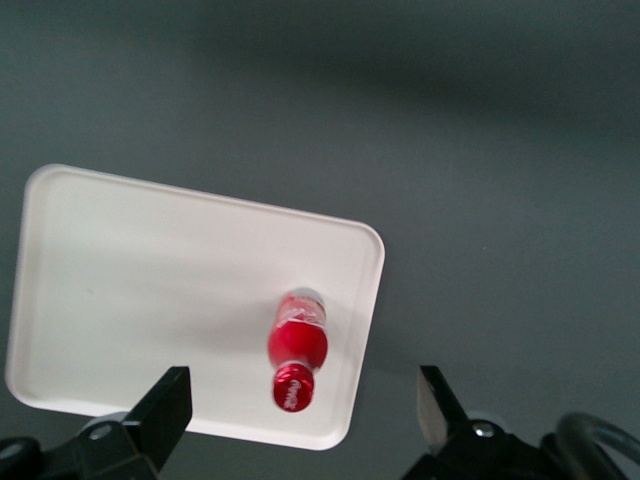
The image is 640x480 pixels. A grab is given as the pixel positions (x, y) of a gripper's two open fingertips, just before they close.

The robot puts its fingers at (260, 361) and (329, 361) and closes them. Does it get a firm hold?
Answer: Yes

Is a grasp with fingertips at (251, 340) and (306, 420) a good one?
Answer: Yes

